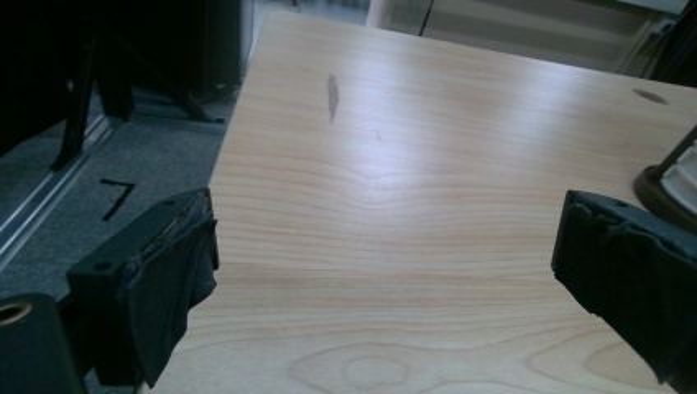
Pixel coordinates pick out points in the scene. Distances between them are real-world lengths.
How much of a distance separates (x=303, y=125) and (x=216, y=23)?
1.30 metres

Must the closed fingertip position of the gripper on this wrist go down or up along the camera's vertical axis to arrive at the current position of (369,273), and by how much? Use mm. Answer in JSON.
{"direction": "down", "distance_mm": 28}

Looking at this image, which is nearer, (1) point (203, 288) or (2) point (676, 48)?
(1) point (203, 288)

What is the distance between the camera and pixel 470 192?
0.23 metres

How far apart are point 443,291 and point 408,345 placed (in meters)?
0.04

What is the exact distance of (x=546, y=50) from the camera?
1681mm

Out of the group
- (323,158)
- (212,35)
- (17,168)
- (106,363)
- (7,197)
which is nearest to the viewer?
(106,363)

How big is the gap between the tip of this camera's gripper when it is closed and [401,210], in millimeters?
96

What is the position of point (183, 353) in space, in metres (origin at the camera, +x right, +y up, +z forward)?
(-0.058, -0.055, 0.124)

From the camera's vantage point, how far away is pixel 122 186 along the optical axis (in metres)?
1.07

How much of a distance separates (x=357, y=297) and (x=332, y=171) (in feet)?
0.30

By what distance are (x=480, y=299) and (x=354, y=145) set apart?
133 millimetres

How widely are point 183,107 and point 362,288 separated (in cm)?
142.1

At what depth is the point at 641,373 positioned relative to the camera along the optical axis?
0.506ft

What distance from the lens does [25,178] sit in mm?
1017

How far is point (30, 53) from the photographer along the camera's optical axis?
2.886 ft

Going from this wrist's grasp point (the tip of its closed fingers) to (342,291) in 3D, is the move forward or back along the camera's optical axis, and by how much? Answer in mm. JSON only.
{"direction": "forward", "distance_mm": 44}

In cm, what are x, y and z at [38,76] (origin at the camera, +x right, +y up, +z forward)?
(-80.3, 31.4, 91.9)

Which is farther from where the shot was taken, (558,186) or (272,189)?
(558,186)

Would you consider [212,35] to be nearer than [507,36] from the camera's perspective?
Yes

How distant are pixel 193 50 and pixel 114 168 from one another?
509 millimetres

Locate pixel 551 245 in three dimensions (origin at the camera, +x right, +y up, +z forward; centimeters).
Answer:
(12.0, -2.9, 21.0)

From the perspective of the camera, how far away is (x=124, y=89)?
4.233 ft

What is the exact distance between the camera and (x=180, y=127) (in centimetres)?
136.5

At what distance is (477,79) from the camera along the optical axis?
41.8cm

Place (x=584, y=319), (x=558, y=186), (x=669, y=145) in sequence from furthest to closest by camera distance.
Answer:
(x=669, y=145)
(x=558, y=186)
(x=584, y=319)

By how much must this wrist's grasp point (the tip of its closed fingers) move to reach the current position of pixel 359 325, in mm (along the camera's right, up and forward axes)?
(-5, -45, 32)
